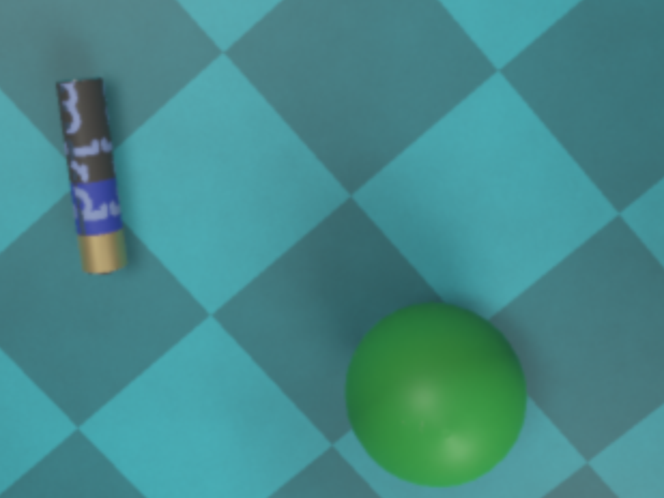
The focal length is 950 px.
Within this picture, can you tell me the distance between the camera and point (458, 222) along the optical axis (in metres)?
0.224

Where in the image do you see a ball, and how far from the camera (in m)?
(435, 393), 0.193 m

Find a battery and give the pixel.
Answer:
(91, 174)

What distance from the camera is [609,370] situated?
0.766 feet

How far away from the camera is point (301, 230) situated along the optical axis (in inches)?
8.82

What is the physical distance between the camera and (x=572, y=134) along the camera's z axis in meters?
0.219
